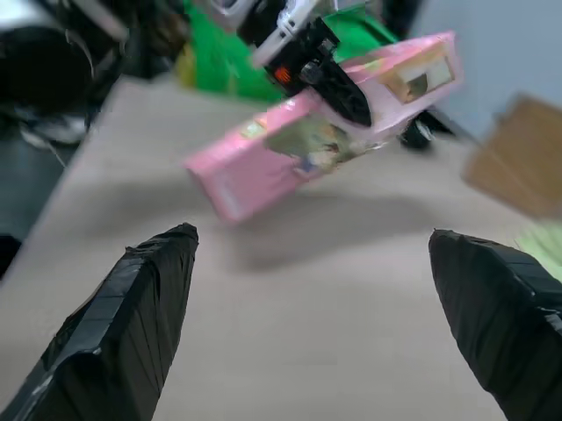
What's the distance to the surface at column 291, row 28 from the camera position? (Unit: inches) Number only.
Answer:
11
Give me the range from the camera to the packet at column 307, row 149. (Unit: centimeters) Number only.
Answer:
30
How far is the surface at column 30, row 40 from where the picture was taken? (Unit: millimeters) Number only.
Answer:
229
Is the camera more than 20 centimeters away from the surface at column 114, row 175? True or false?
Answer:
True.
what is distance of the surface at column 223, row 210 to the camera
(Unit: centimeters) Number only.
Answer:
28
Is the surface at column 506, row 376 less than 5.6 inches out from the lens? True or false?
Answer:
True.
